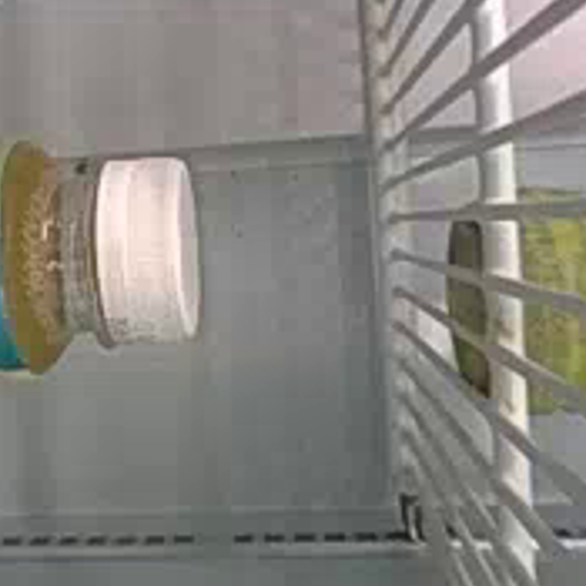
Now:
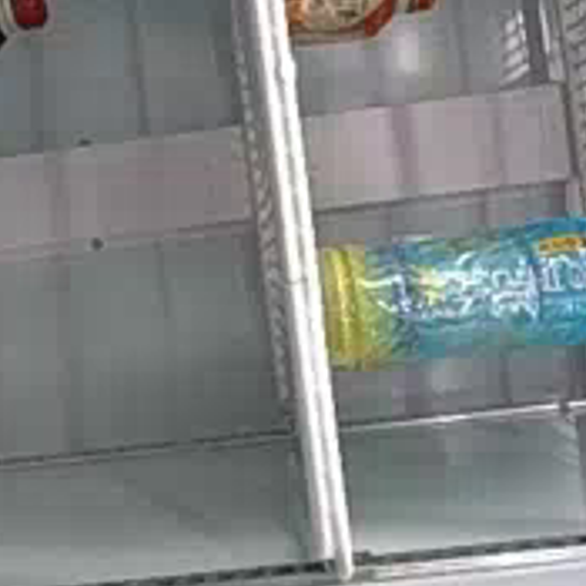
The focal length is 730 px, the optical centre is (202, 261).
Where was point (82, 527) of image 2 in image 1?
out of view
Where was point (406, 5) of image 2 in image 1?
out of view
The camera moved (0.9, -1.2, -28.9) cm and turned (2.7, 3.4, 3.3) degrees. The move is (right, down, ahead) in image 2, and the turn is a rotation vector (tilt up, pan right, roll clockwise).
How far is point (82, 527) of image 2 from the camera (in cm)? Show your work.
In image 1: out of view, so can't triangulate
Depth: about 46.0 cm
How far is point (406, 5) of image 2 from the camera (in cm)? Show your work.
In image 1: out of view, so can't triangulate
Depth: about 50.9 cm
